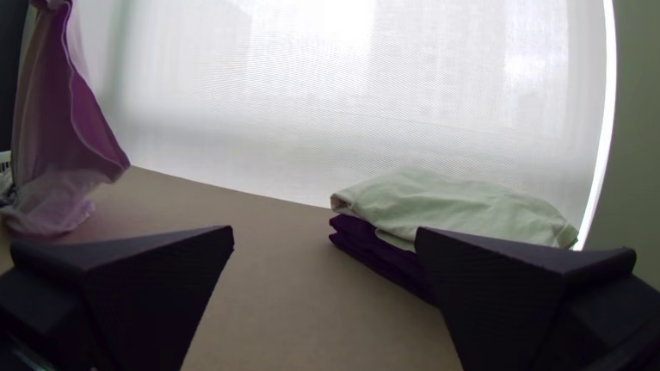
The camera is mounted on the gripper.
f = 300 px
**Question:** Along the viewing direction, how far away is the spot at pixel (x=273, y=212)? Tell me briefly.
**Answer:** The distance from the camera to the spot at pixel (x=273, y=212) is 53.9cm.

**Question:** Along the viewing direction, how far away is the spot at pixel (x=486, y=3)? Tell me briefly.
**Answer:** The distance from the camera to the spot at pixel (x=486, y=3) is 48.0cm.

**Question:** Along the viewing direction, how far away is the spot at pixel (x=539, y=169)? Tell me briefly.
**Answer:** The distance from the camera to the spot at pixel (x=539, y=169) is 55.0cm.

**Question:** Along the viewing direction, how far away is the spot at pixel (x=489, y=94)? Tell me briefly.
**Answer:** The distance from the camera to the spot at pixel (x=489, y=94) is 53.5cm.

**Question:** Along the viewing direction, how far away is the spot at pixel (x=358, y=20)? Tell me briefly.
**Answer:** The distance from the camera to the spot at pixel (x=358, y=20) is 54.5cm.

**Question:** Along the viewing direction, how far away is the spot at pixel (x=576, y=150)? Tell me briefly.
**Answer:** The distance from the camera to the spot at pixel (x=576, y=150) is 52.0cm.

